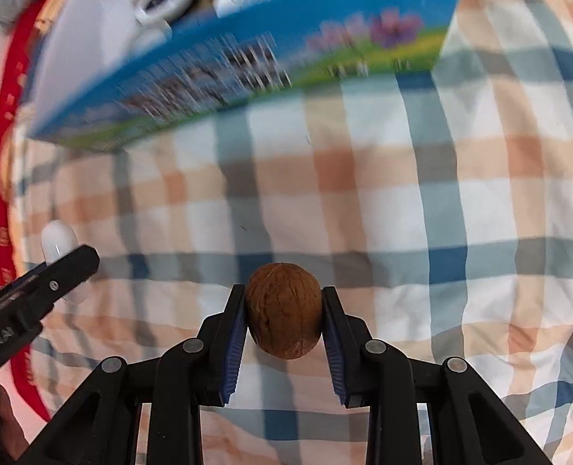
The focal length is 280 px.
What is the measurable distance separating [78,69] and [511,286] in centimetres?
48.5

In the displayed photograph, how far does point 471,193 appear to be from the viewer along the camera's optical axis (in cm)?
18.8

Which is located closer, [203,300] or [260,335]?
[260,335]

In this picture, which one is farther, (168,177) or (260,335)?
(168,177)

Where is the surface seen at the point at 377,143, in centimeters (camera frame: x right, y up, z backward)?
(7.5, 7.3, -21.1)

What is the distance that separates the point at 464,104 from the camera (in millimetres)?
177

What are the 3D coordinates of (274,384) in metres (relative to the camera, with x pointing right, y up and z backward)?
(-0.011, -0.149, -0.242)

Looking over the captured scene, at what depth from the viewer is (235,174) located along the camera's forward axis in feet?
0.828

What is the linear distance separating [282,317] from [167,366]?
0.166 ft

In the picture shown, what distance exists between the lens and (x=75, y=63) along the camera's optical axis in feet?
0.642

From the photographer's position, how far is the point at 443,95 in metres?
0.185

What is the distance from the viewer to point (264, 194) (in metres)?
0.245

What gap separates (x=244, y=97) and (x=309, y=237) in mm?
142

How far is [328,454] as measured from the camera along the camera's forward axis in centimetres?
22.5

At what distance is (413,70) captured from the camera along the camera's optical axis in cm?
19.2

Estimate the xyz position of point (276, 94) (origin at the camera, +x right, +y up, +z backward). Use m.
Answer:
(-0.009, 0.126, -0.231)

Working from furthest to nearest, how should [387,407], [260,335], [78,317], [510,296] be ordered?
[78,317]
[510,296]
[260,335]
[387,407]

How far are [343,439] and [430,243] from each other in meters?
0.212

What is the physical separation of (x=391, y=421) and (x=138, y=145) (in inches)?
13.53

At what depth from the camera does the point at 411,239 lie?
0.211 meters

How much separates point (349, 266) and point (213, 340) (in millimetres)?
164

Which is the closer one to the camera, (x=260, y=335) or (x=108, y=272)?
(x=260, y=335)

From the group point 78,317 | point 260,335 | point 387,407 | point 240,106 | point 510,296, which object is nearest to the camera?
point 387,407
